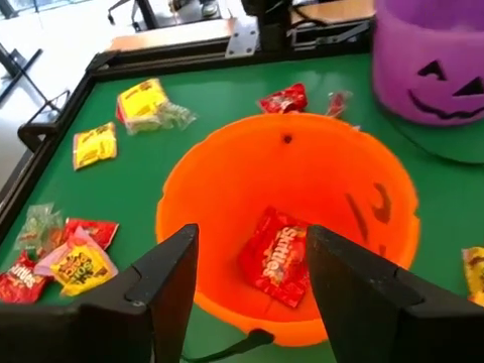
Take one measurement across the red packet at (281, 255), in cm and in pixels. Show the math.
Real span ≈ 8.5 cm
Opposite edges: (262, 292), (301, 221)
Apparent span = √((301 − 262)² + (292 − 221)²) = 81 px
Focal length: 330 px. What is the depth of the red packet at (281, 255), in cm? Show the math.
Depth = focal length × real span / apparent span = 330 × 8.5 / 81 = 34.6 cm
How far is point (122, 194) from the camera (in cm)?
45.6
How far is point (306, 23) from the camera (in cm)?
55.7
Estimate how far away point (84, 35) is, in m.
2.881
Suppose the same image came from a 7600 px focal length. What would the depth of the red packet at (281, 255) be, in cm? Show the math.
Depth = focal length × real span / apparent span = 7600 × 8.5 / 81 = 797.5 cm
